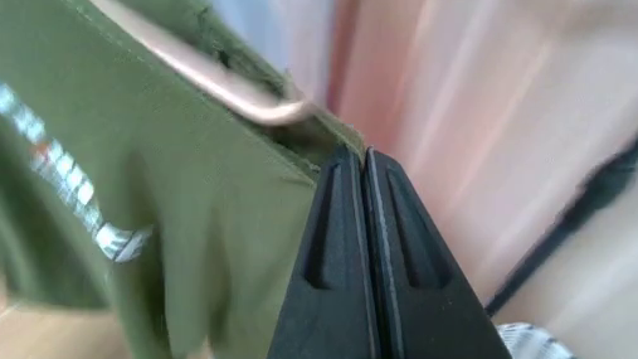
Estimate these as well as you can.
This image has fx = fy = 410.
- foreground pick, the spot at pixel (524, 349) vs the spot at pixel (617, 330): spot at pixel (524, 349)
- the spot at pixel (602, 348) z-depth (m): 0.860
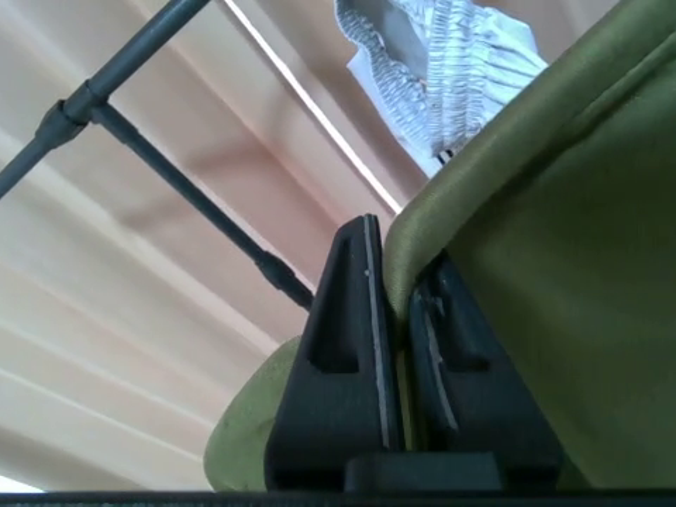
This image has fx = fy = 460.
- foreground pick, the spot at pixel (182, 142) vs the spot at pixel (180, 366): spot at pixel (182, 142)
- the spot at pixel (65, 110) z-depth (m): 0.450
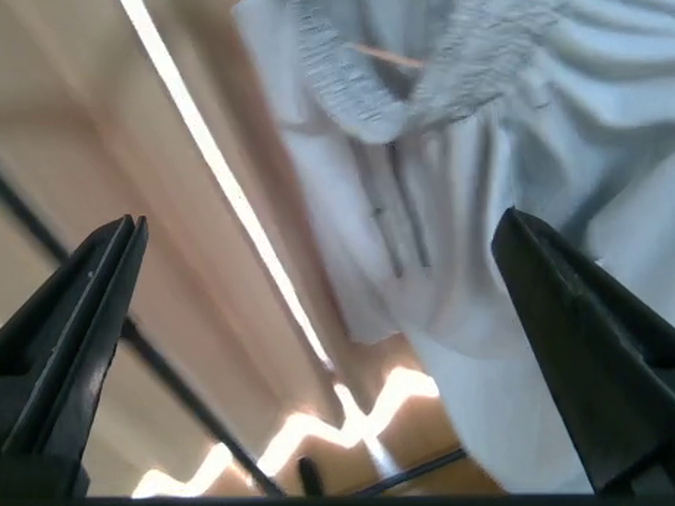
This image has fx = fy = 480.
- foreground pick, the spot at pixel (239, 418) vs the spot at pixel (165, 141): spot at pixel (165, 141)
- the spot at pixel (191, 62) z-depth (m): 0.495
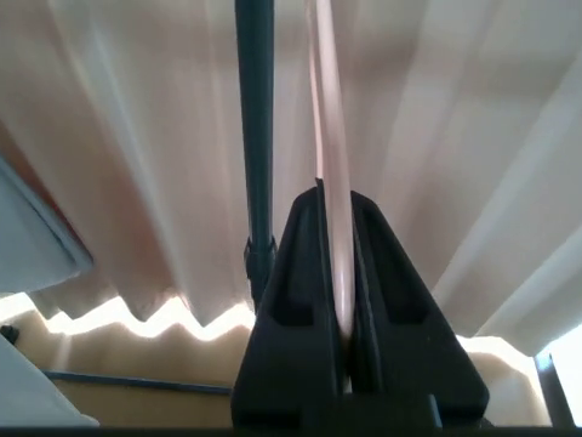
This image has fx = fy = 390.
- foreground pick, the spot at pixel (481, 307) vs the spot at pixel (96, 188): spot at pixel (96, 188)
- the spot at pixel (377, 163) z-depth (m): 0.598
